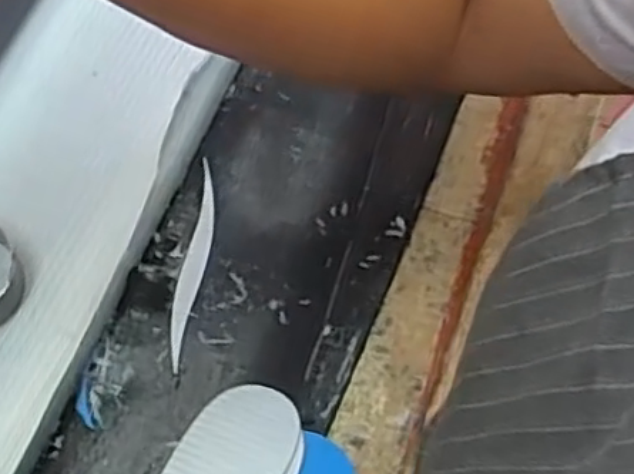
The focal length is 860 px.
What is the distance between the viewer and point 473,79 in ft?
1.33

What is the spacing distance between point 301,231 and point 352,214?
33 millimetres

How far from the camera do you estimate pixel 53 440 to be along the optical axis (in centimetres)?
47.2

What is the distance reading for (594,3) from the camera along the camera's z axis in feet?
1.07

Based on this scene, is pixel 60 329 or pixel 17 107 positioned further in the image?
pixel 17 107

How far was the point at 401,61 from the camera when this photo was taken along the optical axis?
1.282 feet

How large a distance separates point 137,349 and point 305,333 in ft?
0.33

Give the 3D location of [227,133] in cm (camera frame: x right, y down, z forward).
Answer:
(-6.0, -6.9, 56.5)

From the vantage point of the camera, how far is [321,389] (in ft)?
1.59

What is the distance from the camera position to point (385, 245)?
0.52m

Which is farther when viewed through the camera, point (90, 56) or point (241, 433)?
point (90, 56)

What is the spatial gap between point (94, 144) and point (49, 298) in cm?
10.2

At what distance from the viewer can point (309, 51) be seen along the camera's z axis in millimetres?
376

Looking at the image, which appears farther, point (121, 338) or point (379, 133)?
point (379, 133)

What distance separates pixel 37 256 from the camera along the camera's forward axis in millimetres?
479

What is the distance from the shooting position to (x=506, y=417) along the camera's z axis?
0.29 metres

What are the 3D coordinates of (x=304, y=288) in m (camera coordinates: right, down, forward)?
(-0.009, 0.031, 0.517)

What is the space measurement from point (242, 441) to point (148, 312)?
9.9 cm

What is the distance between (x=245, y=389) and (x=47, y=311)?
0.398 ft

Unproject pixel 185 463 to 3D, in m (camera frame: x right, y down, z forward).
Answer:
(-0.072, 0.125, 0.462)

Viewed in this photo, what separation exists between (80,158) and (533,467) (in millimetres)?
336
